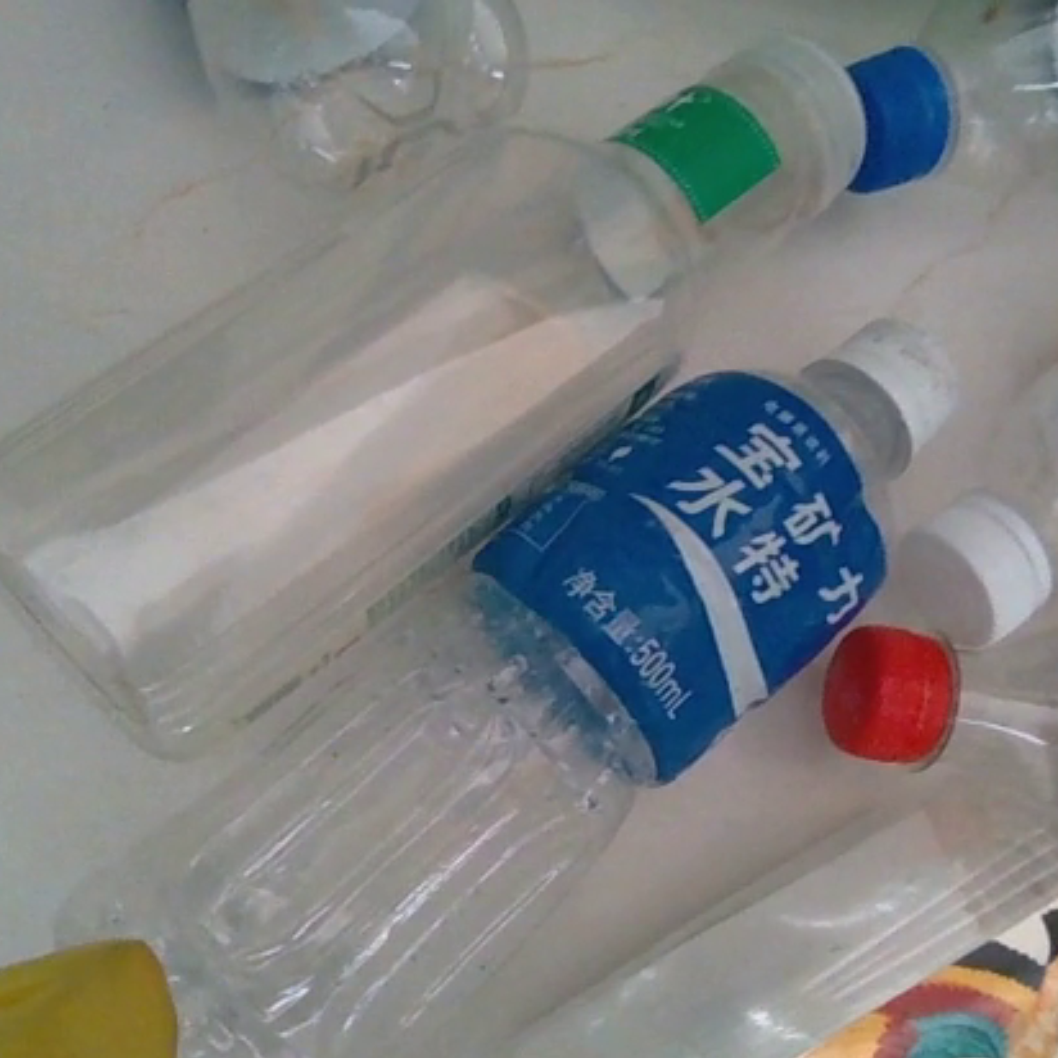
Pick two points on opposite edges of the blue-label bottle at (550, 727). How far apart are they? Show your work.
Actual span: about 5.6 cm
Endpoints: (429, 590), (626, 813)
Apparent span = sqrt((626 - 429)^2 + (813 - 590)^2) = 298 px
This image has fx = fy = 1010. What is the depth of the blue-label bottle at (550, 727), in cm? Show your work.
Depth = focal length * actual span / apparent span = 1010 * 5.6 / 298 = 19.0 cm
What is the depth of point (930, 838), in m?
0.198
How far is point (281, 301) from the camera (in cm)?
17.0
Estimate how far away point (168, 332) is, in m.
0.224
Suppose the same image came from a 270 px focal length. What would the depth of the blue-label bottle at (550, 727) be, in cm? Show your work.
Depth = focal length * actual span / apparent span = 270 * 5.6 / 298 = 5.1 cm
